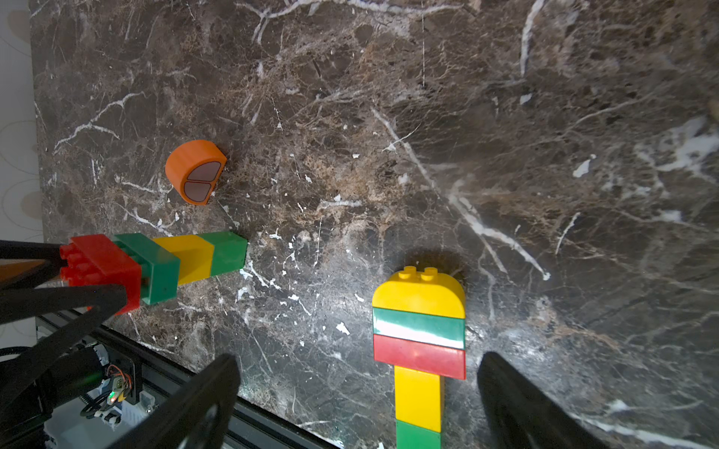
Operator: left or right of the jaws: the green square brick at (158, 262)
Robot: left
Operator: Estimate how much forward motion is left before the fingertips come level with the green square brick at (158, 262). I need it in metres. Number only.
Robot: 0.091
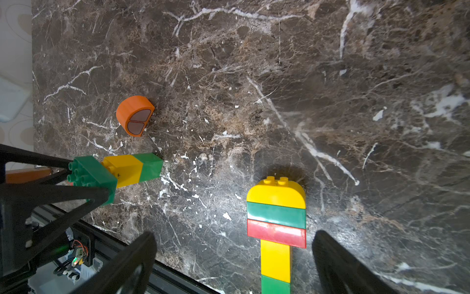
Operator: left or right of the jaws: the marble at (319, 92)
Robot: right
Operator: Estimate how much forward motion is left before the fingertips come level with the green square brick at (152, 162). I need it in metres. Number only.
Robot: 0.167
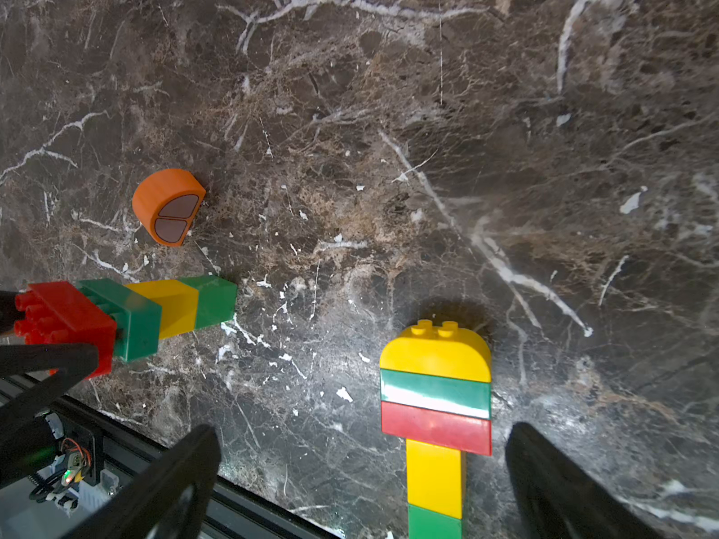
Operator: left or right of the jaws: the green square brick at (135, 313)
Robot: left
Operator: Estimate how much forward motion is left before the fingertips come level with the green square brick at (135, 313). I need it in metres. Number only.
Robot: 0.092
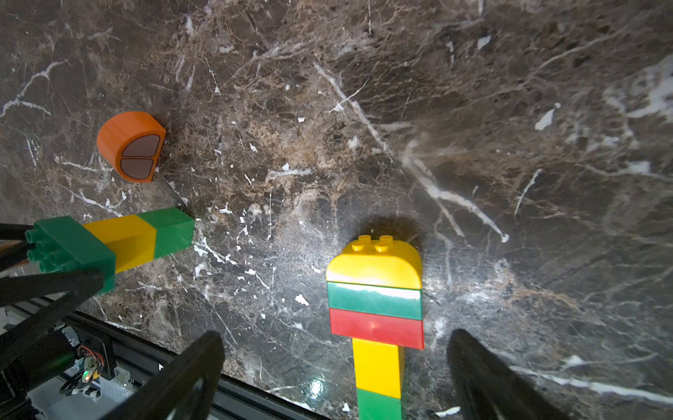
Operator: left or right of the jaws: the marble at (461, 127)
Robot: right
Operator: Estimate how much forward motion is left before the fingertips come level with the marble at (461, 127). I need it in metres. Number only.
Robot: 0.092
